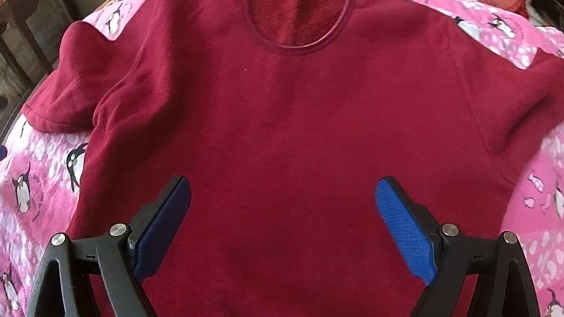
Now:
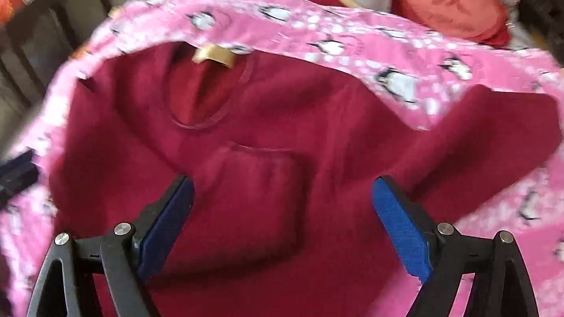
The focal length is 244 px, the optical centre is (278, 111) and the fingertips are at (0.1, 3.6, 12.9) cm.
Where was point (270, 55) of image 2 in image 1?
out of view
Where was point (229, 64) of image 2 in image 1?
out of view
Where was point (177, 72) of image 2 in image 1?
out of view
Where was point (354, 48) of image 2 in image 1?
out of view
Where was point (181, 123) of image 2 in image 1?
[279, 43]
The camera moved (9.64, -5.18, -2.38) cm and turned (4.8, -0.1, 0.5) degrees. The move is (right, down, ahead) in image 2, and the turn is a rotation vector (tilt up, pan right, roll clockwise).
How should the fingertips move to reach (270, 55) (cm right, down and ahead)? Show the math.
In image 1: out of view, so can't triangulate
Estimated depth ≈ 25.0 cm
Right of the camera ≈ -0.8 cm
Down from the camera ≈ -5.9 cm
Offset = (right, down, depth) - fingertips = (-0.8, -5.9, 25.0) - (0.1, 3.6, 12.9) = (-0.9, -9.5, 12.1) cm
Between the fingers? no
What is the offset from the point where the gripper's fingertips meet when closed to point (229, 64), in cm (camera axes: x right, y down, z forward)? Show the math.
In image 1: out of view, so can't triangulate
Estimated depth ≈ 25.2 cm
Right of the camera ≈ -5.1 cm
Down from the camera ≈ -5.1 cm
Offset = (right, down, depth) - fingertips = (-5.1, -5.1, 25.2) - (0.1, 3.6, 12.9) = (-5.2, -8.7, 12.3) cm
Between the fingers? no
